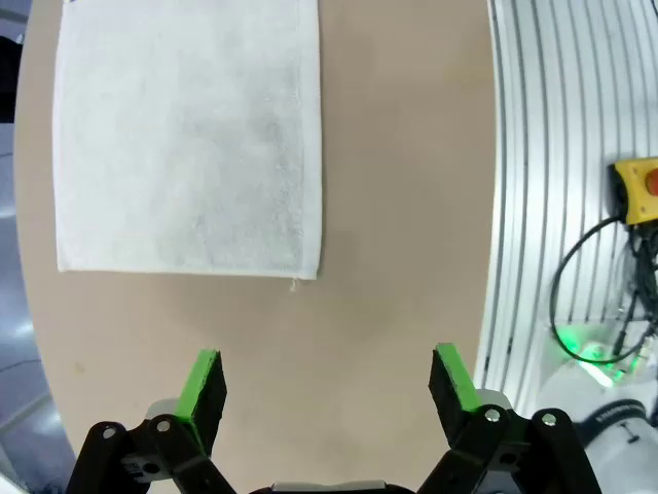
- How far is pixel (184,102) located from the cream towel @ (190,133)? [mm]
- 33 mm
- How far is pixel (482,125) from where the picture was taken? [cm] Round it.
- 29 cm
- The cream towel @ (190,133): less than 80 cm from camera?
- yes
